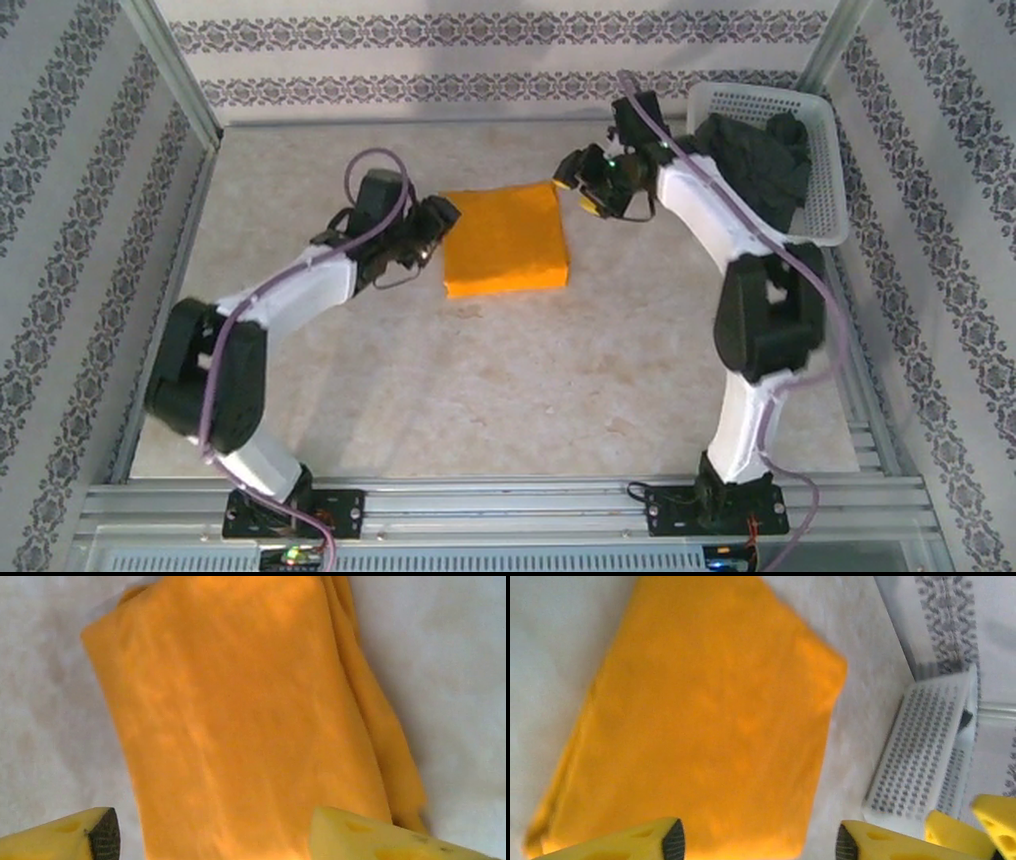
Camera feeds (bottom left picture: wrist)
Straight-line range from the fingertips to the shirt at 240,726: 5.3 inches.
